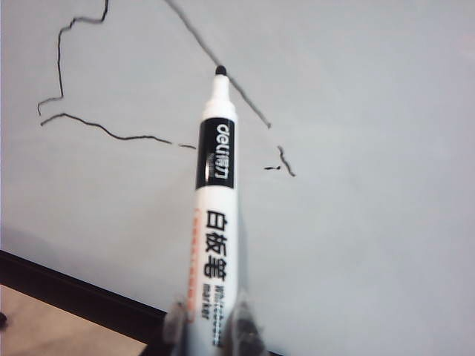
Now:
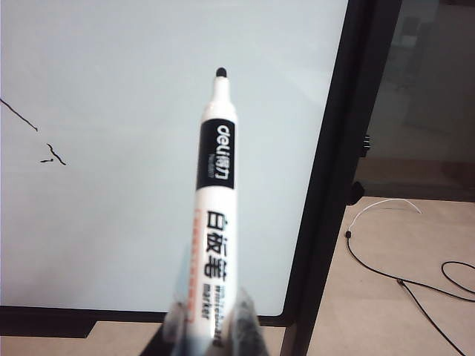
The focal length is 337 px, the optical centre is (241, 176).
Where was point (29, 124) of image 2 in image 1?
[261, 119]
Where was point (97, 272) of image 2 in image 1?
[301, 317]
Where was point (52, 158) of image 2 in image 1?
[279, 165]
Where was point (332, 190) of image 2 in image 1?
out of view
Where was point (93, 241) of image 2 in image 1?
[306, 280]
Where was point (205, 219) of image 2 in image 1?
moved
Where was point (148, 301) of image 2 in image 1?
out of view
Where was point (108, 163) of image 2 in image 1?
[357, 184]
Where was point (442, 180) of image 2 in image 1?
out of view
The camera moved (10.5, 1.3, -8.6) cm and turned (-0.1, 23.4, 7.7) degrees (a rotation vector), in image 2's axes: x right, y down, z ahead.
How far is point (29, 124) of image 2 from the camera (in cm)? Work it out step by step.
In image 1: (261, 119)
Lens distortion: small
Without the rotation = (261, 119) rotated by (0.1, -23.4, -7.7) degrees = (110, 122)
Parallax in x = 110 − 29 = 81 px
Pixels from centre = 110 − 241 = -131 px
Depth = (focal length × move right − pixels from centre × move ahead) ÷ parallax = (337 × 10.5 − (-131) × (-8.6)) ÷ 81 = (3538.5 − 1126.6) ÷ 81 = 2411.9 ÷ 81 = 29.8 cm
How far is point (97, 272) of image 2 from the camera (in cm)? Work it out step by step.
In image 1: (301, 317)
Lens distortion: small
Without the rotation = (301, 317) rotated by (0.1, -23.4, -7.7) degrees = (180, 316)
Parallax in x = 180 − 97 = 83 px
Pixels from centre = 180 − 241 = -61 px
Depth = (focal length × move right − pixels from centre × move ahead) ÷ parallax = (337 × 10.5 − (-61) × (-8.6)) ÷ 83 = (3538.5 − 524.6) ÷ 83 = 3013.9 ÷ 83 = 36.3 cm
